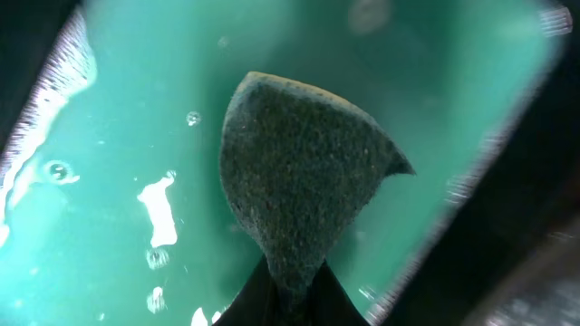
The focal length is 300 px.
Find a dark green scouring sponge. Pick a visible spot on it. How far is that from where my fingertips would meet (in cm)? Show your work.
Where the fingertips would meet: at (289, 268), depth ≈ 9.5 cm
Dark green scouring sponge: at (309, 155), depth ≈ 7.7 cm
Ahead = object depth - fingertip depth = 7.7 - 9.5 = -1.8 cm
Right of the fingertips ≈ 0.5 cm
Down from the fingertips ≈ -3.6 cm
Straight-line distance = √(ahead² + right² + down²) = √((-1.8)² + 0.5² + (-3.6)²) = 4.1 cm
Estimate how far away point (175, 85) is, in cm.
11.1
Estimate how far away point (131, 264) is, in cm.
12.4
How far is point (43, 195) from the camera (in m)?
0.11
